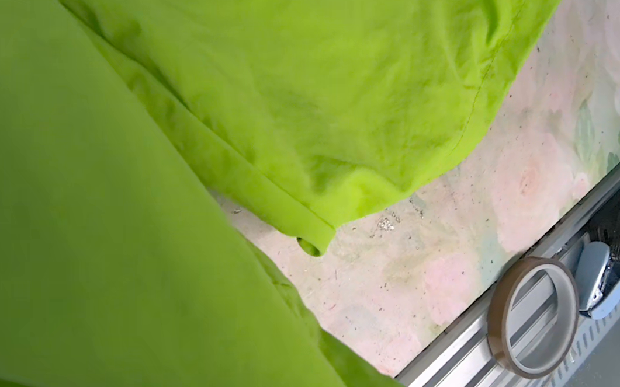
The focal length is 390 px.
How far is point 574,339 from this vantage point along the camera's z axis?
1.055 ft

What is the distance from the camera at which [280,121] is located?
0.194 m

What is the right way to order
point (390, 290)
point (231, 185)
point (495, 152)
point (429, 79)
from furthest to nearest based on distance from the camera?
point (495, 152)
point (390, 290)
point (429, 79)
point (231, 185)

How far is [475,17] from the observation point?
0.234m

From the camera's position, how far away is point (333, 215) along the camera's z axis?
19.0cm

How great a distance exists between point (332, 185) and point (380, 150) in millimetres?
41

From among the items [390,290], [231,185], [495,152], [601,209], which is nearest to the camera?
[231,185]

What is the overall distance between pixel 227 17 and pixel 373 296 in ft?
0.518

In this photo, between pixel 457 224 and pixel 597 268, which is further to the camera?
pixel 597 268

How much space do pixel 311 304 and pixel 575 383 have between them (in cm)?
30.2

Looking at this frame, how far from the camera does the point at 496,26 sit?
0.765 feet

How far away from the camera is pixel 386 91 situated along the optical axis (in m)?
0.219

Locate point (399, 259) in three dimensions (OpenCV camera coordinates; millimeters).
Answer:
(58, 41, 247)

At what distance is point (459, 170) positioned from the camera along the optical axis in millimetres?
262

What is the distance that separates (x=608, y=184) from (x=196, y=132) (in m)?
0.365

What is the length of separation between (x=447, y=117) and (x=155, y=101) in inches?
5.74

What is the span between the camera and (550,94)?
0.295m

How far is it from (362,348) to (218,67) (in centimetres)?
16.6

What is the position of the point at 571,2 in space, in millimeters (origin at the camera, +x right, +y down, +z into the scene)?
(207, -142, 296)

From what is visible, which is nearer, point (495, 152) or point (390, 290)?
point (390, 290)

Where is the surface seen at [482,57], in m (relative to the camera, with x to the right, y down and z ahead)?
(0.106, -0.077, 0.237)

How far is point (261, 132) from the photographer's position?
181 mm
